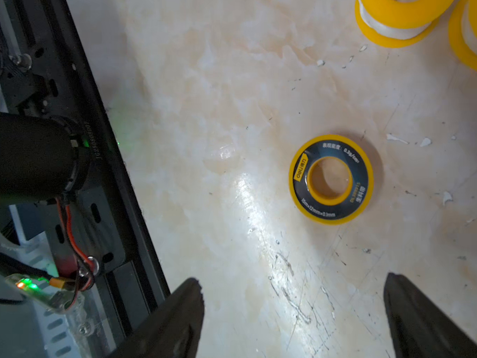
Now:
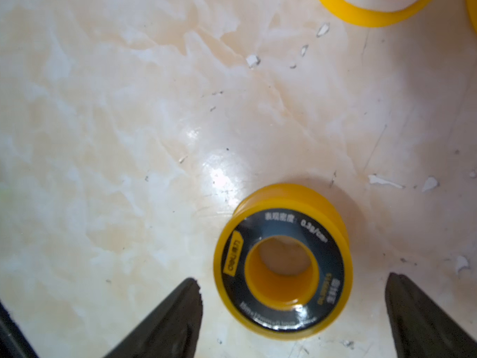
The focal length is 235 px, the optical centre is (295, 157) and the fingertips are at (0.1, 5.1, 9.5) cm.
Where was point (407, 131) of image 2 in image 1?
[411, 108]
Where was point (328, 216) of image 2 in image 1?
[360, 148]
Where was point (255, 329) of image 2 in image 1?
[308, 215]
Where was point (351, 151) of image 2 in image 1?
[376, 118]
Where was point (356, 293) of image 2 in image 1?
[375, 211]
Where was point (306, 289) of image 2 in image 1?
[343, 194]
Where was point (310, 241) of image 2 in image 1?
[348, 161]
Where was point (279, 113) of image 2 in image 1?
[333, 93]
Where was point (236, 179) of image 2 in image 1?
[302, 131]
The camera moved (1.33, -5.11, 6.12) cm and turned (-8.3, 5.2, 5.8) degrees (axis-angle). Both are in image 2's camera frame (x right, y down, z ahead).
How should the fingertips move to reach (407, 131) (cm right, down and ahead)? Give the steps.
Match in image 1: (411, 108)
Lens distortion: small
Corrected for the turn = (411, 108) rotated by (8.3, -5.2, -5.8) degrees = (383, 63)
Disparity in y = 63 − 131 = -68 px
Pixels from centre = 63 − 157 = -94 px
Depth = (focal length × move down − pixels from centre × move ahead) / disparity = (235 × (-5.11) − (-94) × 6.12) / (-68) = (-1200.85 − (-575.28)) / (-68) = -625.57 / (-68) = 9.2 cm
Right of the camera = (x − centre x) × depth / focal length = (407 − 295) × 9.2 / 235 = 4.4 cm
Down from the camera = (y − centre y) × depth / focal length = (131 − 157) × 9.2 / 235 = -1.0 cm
From the fingertips = (right, down, depth) − fingertips = (4.4, -1.0, 9.2) − (0.1, 5.1, 9.5) = (4.3, -6.1, -0.3) cm
Would closing now pinch that exact spot? no
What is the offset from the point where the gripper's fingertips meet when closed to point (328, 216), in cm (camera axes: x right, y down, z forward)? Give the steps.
Match in image 1: (360, 148)
Lens distortion: small
Corrected for the turn = (360, 148) rotated by (8.3, -5.2, -5.8) degrees = (336, 109)
Disparity in y = 109 − 216 = -107 px
Pixels from centre = 109 − 157 = -48 px
Depth = (focal length × move down − pixels from centre × move ahead) / disparity = (235 × (-5.11) − (-48) × 6.12) / (-107) = (-1200.85 − (-293.76)) / (-107) = -907.09 / (-107) = 8.5 cm
Right of the camera = (x − centre x) × depth / focal length = (328 − 295) × 8.5 / 235 = 1.2 cm
Down from the camera = (y − centre y) × depth / focal length = (216 − 157) × 8.5 / 235 = 2.1 cm
From the fingertips = (right, down, depth) − fingertips = (1.2, 2.1, 8.5) − (0.1, 5.1, 9.5) = (1.1, -3.0, -1.0) cm
Would closing now pinch that exact spot? no
